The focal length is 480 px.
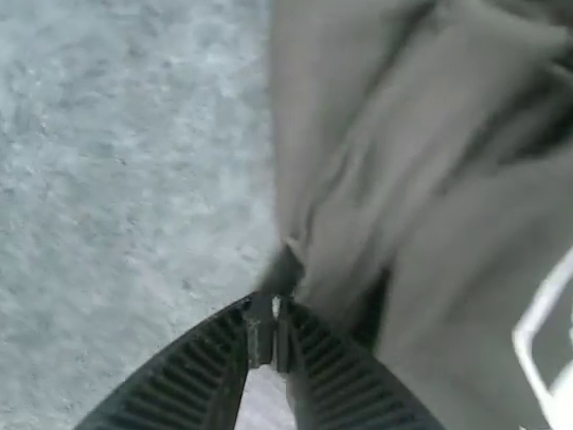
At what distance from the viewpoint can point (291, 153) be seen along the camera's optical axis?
138mm

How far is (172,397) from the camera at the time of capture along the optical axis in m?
0.091

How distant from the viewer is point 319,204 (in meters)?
0.141

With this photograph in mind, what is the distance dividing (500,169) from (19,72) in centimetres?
13.8

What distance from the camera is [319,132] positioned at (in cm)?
13.5

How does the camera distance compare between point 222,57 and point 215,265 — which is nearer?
point 222,57

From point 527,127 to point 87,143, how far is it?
0.416ft

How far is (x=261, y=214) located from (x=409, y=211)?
4.6 centimetres

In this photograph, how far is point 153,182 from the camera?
15.0 centimetres

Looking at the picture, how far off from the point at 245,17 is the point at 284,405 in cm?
14.1

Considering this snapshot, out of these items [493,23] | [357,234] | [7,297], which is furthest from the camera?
[7,297]

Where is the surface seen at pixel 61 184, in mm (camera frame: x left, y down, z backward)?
(69, -9, -151)

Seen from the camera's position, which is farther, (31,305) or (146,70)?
(31,305)

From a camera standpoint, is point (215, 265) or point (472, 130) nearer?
point (472, 130)

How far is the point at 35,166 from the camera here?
0.488 feet

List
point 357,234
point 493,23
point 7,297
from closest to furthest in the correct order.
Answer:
point 493,23
point 357,234
point 7,297

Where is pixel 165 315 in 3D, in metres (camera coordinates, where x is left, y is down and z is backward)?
(0.043, 0.036, -0.171)

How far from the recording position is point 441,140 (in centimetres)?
13.3

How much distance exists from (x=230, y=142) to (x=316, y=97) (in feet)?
0.097

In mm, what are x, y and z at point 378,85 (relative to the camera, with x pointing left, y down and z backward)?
(-25, -35, -130)

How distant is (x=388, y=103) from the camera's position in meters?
0.131

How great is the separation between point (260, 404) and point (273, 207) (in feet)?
0.284

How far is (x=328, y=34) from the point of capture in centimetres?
12.4
